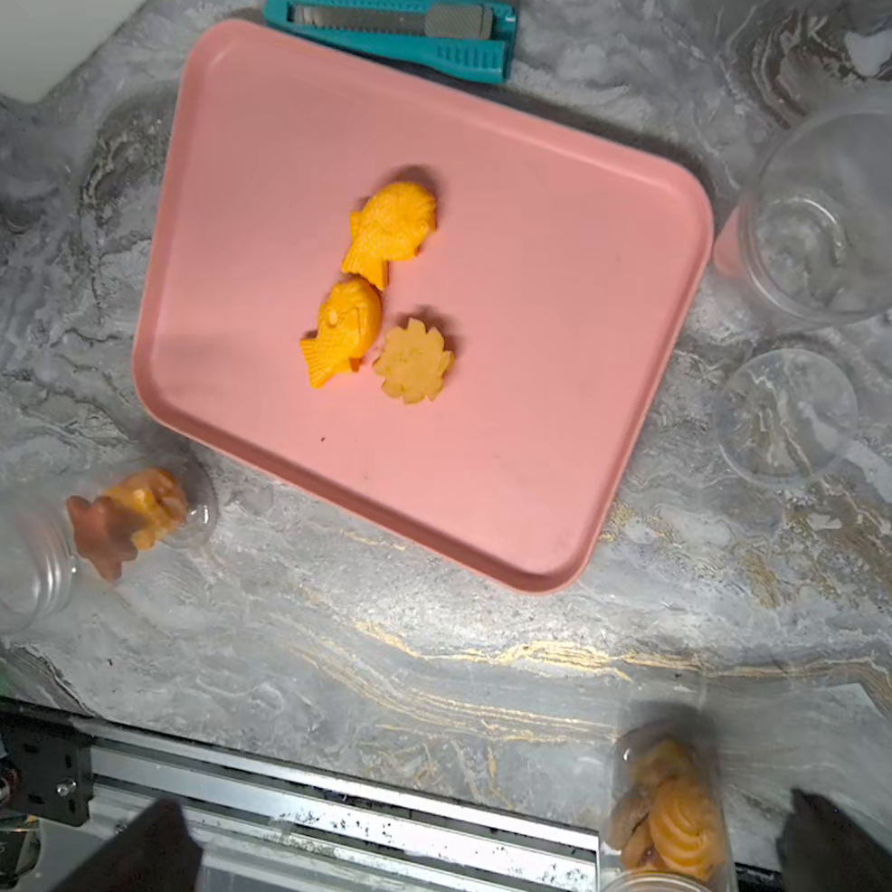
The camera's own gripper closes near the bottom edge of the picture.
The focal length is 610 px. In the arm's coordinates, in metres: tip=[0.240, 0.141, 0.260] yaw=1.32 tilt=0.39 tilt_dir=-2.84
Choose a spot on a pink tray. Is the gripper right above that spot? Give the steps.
Pink tray: pixel (554, 272)
Where the gripper would land: (593, 529)
Error right in the image ~ -0.025 m
Error up in the image ~ 0.128 m
Image right, in the arm's axes = (cos(yaw), sin(yaw)) = (cos(1.32), sin(1.32)) = (0.248, 0.969)
Image up, in the arm's axes = (-sin(yaw), cos(yaw)) = (-0.969, 0.248)
Move = error right * image right + error up * image up = -0.025 * (0.248, 0.969) + 0.128 * (-0.969, 0.248) = (-0.130, 0.008) m
Goal = tip + move = (0.240, 0.141) + (-0.130, 0.008) = (0.110, 0.149) m
Distance to move = sqrt((-0.130)**2 + 0.008**2) = 0.130 m
Lined up (within 0.02 m)? 0.130 >= 0.02, so no
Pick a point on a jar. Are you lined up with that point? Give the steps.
Jar: pixel (17, 544)
Where the gripper would land: (593, 529)
Error right in the image ~ -0.266 m
Error up in the image ~ -0.001 m
Image right, in the arm's axes = (cos(yaw), sin(yaw)) = (cos(1.32), sin(1.32)) = (0.248, 0.969)
Image up, in the arm's axes = (-sin(yaw), cos(yaw)) = (-0.969, 0.248)
Move = error right * image right + error up * image up = -0.266 * (0.248, 0.969) + (-0.001) * (-0.969, 0.248) = (-0.065, -0.258) m
Goal = tip + move = (0.240, 0.141) + (-0.065, -0.258) = (0.175, -0.117) m
Distance to move = sqrt((-0.065)**2 + (-0.258)**2) = 0.266 m
Lined up (within 0.02 m)? 0.266 >= 0.02, so no
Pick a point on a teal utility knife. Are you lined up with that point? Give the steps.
Teal utility knife: pixel (451, 35)
Where the gripper would land: (593, 529)
Error right in the image ~ -0.076 m
Error up in the image ~ 0.233 m
Image right, in the arm's axes = (cos(yaw), sin(yaw)) = (cos(1.32), sin(1.32)) = (0.248, 0.969)
Image up, in the arm's axes = (-sin(yaw), cos(yaw)) = (-0.969, 0.248)
Move = error right * image right + error up * image up = -0.076 * (0.248, 0.969) + 0.233 * (-0.969, 0.248) = (-0.245, -0.016) m
Goal = tip + move = (0.240, 0.141) + (-0.245, -0.016) = (-0.005, 0.125) m
Distance to move = sqrt((-0.245)**2 + (-0.016)**2) = 0.246 m
Lined up (within 0.02 m)? 0.246 >= 0.02, so no
